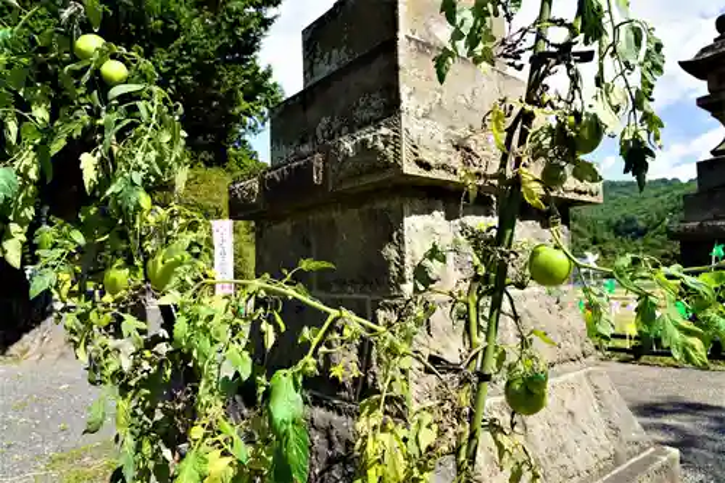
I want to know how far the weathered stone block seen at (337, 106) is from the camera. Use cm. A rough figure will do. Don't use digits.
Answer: Four hundred five centimetres
